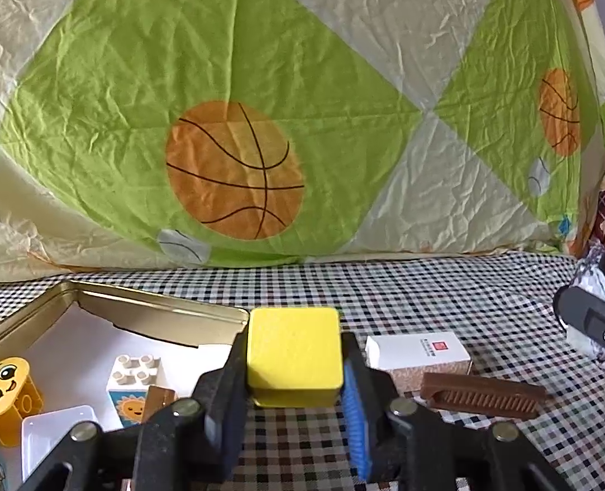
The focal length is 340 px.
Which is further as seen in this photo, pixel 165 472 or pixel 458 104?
pixel 458 104

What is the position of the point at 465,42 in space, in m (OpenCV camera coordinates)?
(0.227, -0.282, 0.373)

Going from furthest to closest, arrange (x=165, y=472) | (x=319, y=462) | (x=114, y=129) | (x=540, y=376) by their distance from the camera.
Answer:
(x=114, y=129)
(x=540, y=376)
(x=319, y=462)
(x=165, y=472)

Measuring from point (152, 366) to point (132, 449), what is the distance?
0.445 feet

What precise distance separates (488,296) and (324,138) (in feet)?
0.900

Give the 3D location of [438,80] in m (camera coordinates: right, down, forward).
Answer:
(0.178, -0.216, 0.384)

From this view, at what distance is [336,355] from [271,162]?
30.1 centimetres

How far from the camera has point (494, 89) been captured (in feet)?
1.327

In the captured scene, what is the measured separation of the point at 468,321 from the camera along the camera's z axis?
32.7 centimetres

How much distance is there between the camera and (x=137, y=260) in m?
0.402

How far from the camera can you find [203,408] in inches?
2.99

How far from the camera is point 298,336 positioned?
0.106 m

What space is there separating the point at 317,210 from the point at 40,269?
38.2 centimetres

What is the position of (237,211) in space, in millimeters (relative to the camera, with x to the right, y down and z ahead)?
(-73, -39, 380)

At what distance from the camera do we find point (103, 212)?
1.171ft

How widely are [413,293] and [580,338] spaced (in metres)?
0.262

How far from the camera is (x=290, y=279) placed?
0.414 meters

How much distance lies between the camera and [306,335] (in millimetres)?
106

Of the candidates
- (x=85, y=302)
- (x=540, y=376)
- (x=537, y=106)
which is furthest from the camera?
(x=537, y=106)

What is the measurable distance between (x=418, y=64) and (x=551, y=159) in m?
0.308

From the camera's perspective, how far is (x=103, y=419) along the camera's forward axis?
180 millimetres

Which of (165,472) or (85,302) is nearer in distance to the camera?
(165,472)
